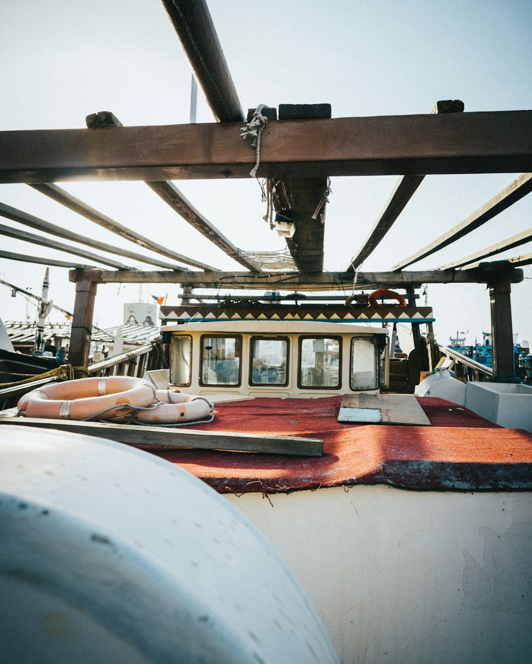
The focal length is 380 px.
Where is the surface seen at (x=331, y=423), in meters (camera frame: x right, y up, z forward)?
(0.67, -0.94, 3.91)

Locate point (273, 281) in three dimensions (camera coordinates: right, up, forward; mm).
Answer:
(153, 1068, 8023)

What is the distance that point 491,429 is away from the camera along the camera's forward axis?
3008mm

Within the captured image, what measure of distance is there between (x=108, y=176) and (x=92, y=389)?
2443 mm

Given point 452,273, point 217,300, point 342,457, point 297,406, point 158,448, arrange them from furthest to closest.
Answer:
point 217,300 → point 452,273 → point 297,406 → point 158,448 → point 342,457

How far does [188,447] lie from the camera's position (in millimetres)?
2904

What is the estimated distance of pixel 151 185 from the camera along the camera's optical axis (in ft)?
12.2

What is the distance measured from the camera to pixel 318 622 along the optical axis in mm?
1072

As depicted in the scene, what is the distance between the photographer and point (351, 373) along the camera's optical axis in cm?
624

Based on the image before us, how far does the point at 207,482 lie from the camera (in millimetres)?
2164

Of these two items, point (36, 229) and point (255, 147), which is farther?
point (36, 229)

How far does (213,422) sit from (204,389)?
7.62ft

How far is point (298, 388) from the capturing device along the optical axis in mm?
6242

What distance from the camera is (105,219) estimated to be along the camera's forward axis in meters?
4.99

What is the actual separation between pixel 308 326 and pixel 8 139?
4435mm

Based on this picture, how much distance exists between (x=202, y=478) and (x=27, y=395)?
2667 millimetres

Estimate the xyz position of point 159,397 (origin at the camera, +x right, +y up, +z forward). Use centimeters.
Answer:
(-128, -79, 455)

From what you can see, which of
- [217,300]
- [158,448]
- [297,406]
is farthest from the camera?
[217,300]

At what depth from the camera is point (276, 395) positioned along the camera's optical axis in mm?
6242

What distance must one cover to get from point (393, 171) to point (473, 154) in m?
0.51

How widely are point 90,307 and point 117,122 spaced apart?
5.67 metres

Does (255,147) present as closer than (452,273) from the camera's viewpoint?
Yes

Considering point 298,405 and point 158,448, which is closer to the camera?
point 158,448
